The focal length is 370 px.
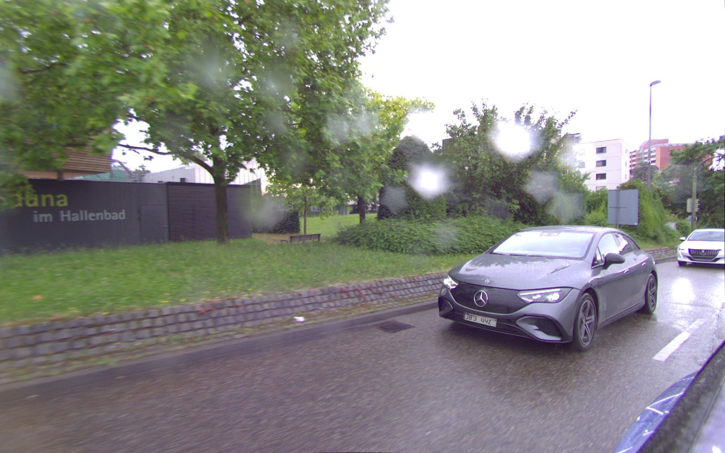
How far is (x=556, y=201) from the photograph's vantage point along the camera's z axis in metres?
15.1

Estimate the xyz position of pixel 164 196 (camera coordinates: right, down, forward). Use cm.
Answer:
(-1040, -131, 2020)

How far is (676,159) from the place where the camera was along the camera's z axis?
3781 centimetres

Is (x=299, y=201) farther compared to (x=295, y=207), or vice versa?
(x=295, y=207)

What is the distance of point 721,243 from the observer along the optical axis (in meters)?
13.8

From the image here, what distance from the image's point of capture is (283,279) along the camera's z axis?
246 inches

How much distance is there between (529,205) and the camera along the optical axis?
14.7 metres

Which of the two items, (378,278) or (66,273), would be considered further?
(378,278)

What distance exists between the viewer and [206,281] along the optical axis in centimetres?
556

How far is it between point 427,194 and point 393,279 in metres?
4.93

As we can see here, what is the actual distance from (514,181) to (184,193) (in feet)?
56.0

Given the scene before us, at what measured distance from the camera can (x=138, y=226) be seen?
62.9ft

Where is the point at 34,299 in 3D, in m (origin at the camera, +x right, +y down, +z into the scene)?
(-3.73, 0.87, 4.33)

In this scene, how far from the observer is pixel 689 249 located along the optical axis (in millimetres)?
14408

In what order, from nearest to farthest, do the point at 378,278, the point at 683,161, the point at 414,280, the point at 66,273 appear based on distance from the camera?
1. the point at 66,273
2. the point at 378,278
3. the point at 414,280
4. the point at 683,161

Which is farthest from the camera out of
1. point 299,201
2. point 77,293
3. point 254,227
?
point 254,227

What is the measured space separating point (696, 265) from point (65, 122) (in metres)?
19.8

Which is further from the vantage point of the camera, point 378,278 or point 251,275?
point 378,278

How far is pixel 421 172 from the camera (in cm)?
1151

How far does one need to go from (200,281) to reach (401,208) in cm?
698

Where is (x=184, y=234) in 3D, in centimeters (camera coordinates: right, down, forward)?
(-973, 67, 2098)

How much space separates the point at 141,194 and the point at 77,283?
16.0 m

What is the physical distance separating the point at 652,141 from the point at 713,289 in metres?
19.2
